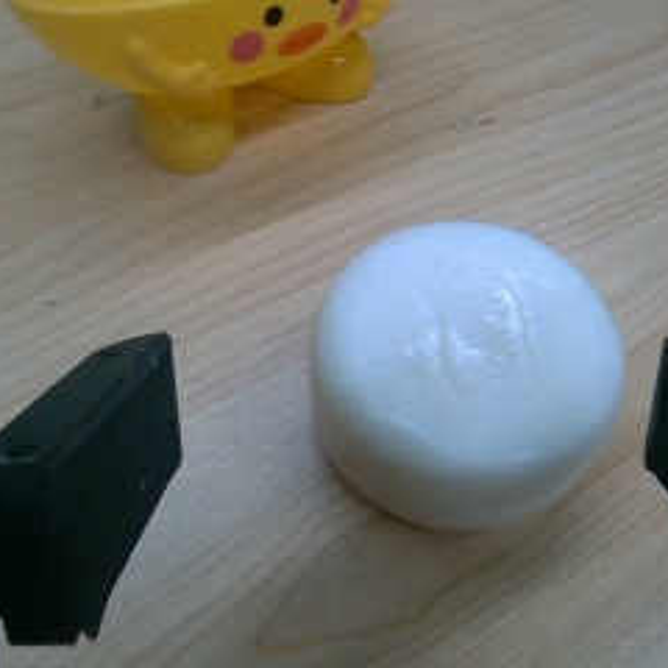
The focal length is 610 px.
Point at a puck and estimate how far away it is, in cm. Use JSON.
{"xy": [468, 371], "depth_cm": 11.6}
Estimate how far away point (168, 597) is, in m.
0.12
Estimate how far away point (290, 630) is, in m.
0.12
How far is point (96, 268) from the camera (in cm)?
17.1
